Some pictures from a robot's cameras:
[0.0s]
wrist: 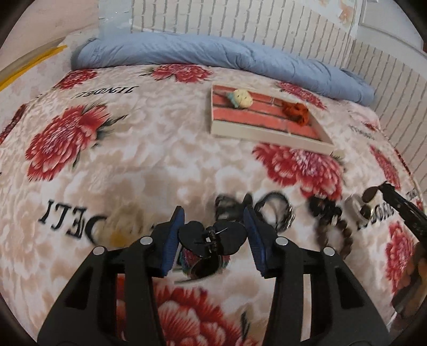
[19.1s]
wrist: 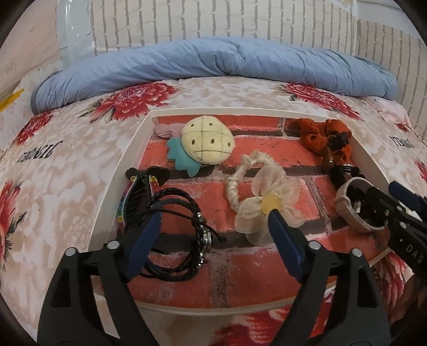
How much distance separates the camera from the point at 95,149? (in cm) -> 21.5 cm
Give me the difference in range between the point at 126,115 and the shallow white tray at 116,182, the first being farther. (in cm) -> 16.1 cm
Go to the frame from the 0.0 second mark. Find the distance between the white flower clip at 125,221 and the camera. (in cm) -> 18.7 cm
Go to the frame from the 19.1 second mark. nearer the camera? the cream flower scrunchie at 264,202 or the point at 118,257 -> the point at 118,257
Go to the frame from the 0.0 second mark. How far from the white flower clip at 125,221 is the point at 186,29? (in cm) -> 122.5 cm
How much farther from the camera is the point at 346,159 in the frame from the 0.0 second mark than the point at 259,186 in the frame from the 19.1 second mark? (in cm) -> 24.5 cm
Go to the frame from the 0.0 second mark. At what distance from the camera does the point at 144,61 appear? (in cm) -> 62.6 cm
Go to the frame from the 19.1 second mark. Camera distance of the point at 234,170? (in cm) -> 18.4 cm
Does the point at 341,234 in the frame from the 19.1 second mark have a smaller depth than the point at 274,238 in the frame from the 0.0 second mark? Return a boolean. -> false
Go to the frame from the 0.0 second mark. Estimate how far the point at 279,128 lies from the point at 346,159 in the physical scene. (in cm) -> 24.8 cm
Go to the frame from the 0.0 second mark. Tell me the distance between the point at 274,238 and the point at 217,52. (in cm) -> 82.8 cm
